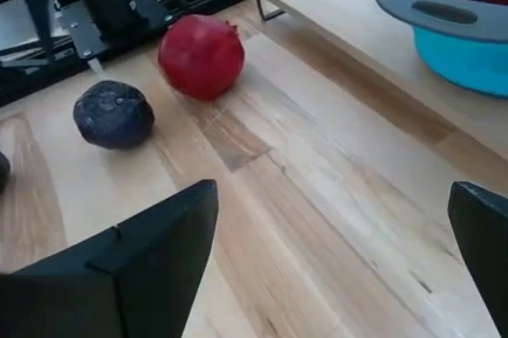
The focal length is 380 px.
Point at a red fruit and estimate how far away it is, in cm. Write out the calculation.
Position in the image: (200, 49)
Edge pixels: (182, 93), (219, 19)
Size in pixels = √((219 - 182)² + (93 - 19)²) = 83 px
Physical size ≈ 7.9 cm
Depth = focal length × physical size / size in pixels = 380 × 7.9 / 83 = 36.2 cm
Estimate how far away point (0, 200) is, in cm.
32.8
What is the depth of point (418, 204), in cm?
25.7
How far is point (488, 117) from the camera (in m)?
0.243
